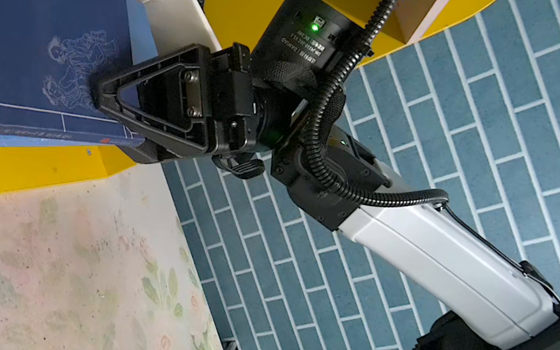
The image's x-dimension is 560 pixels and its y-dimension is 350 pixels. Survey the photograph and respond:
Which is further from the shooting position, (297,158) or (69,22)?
(297,158)

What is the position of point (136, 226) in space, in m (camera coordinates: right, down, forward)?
(-0.220, 0.076, 0.615)

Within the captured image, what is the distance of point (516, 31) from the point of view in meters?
0.771

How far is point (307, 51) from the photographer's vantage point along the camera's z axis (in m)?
0.310

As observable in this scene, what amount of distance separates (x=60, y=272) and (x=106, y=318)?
0.300ft

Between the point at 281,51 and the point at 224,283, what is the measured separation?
2.080 ft

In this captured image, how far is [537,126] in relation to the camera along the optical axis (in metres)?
0.780

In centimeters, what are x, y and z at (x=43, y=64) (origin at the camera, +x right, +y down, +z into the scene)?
(-11.6, -5.3, 18.7)

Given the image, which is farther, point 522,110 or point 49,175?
point 522,110

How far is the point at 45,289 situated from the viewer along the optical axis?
383 millimetres

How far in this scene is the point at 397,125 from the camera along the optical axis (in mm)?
801

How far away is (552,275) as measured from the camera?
2.617 ft

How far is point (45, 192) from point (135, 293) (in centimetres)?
19.8

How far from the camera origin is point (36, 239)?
0.392 meters

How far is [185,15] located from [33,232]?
278 mm

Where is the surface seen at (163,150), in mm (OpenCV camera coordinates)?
(-77, -15, 270)

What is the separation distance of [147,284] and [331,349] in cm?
41.4

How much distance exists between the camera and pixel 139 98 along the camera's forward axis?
0.849 feet

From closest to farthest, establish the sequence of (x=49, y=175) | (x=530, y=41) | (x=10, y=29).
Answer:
(x=10, y=29), (x=49, y=175), (x=530, y=41)

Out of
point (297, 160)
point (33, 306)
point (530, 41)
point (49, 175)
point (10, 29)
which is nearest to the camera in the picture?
point (10, 29)

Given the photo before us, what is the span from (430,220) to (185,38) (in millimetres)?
221

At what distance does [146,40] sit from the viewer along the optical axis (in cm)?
26.6

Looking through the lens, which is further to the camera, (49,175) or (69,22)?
(49,175)
